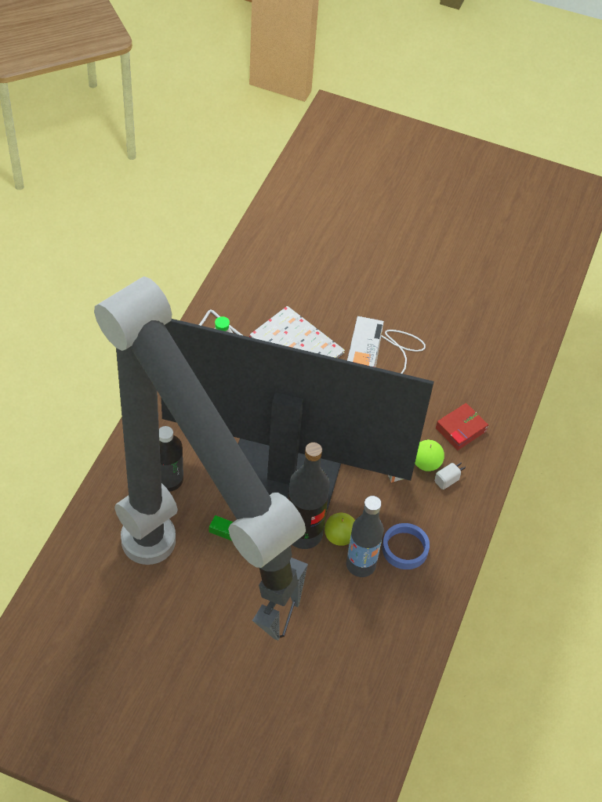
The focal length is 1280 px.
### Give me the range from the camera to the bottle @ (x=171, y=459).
253 centimetres.

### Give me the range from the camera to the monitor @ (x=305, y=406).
245 centimetres.

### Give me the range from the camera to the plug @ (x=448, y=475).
264 centimetres.

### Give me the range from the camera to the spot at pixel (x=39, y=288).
385 centimetres.

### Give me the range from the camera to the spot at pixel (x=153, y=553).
250 centimetres.

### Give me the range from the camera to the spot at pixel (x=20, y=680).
236 centimetres.

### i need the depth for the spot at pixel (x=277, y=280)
298 centimetres.

